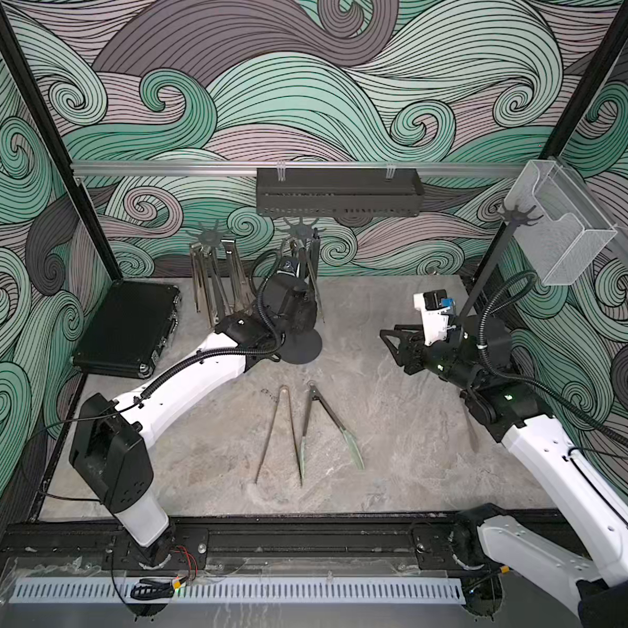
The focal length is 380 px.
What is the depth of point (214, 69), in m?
0.82
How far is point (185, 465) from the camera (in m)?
0.86
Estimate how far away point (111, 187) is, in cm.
103.4
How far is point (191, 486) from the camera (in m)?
0.83
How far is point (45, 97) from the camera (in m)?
0.86
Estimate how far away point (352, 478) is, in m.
0.84
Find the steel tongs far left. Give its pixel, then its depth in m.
(201, 251), 0.732 m
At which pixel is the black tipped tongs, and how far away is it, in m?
(314, 242), 0.782 m
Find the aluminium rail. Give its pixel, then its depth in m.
(81, 170), 0.965 m
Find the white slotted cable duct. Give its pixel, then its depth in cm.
(109, 590), 71.0 cm
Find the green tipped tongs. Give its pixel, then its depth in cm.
(313, 392), 96.4 cm
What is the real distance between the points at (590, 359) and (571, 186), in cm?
38.6
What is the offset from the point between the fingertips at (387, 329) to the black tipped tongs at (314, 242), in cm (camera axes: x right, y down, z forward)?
-14.0, -17.7, 3.6
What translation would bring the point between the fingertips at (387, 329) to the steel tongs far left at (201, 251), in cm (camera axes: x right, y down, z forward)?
-36.3, -15.0, -1.5
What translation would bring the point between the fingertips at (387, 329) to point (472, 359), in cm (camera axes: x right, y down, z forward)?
7.8, 3.6, -17.8
